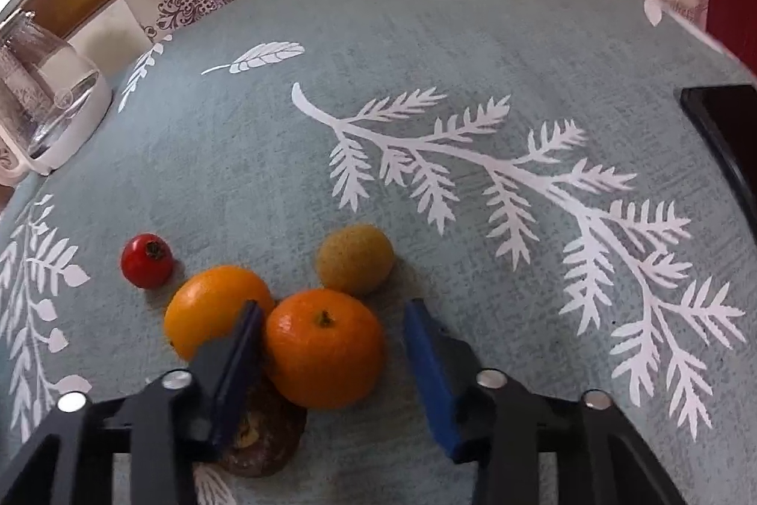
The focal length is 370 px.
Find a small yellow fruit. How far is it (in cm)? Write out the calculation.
Position in the image: (355, 258)
Endpoints: (319, 248), (391, 268)
Apparent size = sqrt((391 - 319)^2 + (268 - 248)^2) = 75 px
Real size: about 2.6 cm
Depth = focal length * real size / apparent size = 370 * 2.6 / 75 = 12.8 cm
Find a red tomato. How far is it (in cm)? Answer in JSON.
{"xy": [145, 258], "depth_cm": 17.0}
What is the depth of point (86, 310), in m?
0.195
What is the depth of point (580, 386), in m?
0.090
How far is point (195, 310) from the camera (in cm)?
12.7
